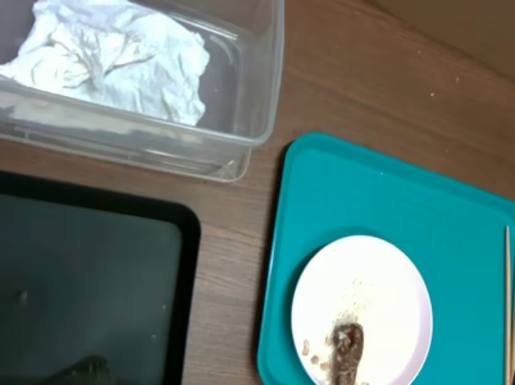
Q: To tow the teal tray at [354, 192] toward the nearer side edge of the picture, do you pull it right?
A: yes
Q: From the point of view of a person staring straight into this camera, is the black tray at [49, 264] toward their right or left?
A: right
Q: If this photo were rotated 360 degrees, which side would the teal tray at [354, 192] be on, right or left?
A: right
